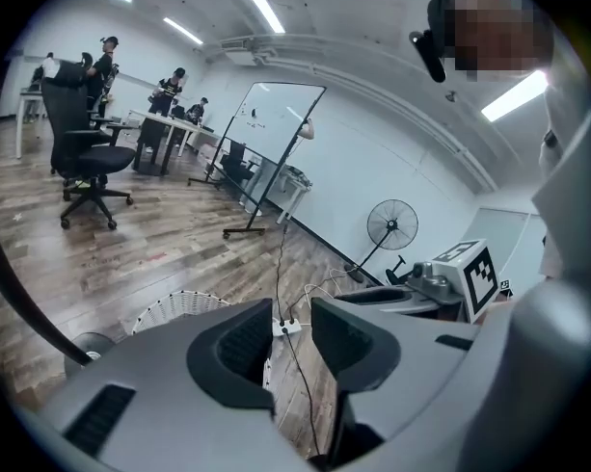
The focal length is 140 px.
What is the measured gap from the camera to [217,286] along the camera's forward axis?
878 millimetres

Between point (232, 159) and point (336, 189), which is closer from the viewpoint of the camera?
point (232, 159)

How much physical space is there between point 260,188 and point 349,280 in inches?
73.62

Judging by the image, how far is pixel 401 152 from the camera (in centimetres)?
200.7

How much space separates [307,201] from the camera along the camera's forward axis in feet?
8.812

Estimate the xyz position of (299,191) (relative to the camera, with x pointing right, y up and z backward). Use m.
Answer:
(0.060, 0.687, -2.159)

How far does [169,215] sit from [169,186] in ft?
2.205

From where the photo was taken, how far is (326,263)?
2.132 meters

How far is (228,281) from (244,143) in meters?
1.496

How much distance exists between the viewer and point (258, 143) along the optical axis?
1343 millimetres

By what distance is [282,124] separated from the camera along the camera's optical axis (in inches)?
46.89

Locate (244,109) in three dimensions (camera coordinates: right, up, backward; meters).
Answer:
(-0.651, 1.630, -1.430)

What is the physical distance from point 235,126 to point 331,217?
6.873 feet

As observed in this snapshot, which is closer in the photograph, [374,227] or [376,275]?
[374,227]

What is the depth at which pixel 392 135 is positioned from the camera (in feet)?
6.498

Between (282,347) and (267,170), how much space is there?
191.3cm

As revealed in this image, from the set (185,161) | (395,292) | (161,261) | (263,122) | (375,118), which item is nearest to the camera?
(395,292)

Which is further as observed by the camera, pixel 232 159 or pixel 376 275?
pixel 376 275

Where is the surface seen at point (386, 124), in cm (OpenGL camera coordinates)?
(165.1, 198.3, -196.8)

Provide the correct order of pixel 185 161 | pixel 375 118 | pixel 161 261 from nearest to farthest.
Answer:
1. pixel 161 261
2. pixel 375 118
3. pixel 185 161

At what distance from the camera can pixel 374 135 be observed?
2.075 m

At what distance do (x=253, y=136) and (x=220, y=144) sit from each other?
70.4cm

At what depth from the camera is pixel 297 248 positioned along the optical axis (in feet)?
6.625
